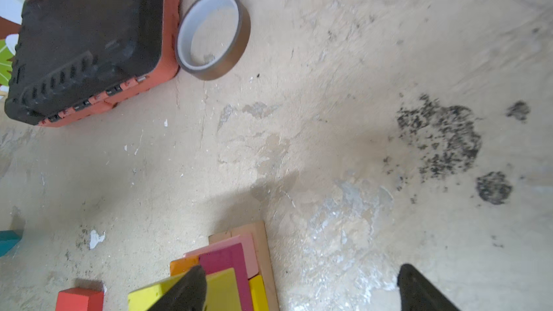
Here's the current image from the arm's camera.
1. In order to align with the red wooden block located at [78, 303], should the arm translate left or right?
left
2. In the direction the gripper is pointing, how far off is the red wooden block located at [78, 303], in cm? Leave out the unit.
8.9
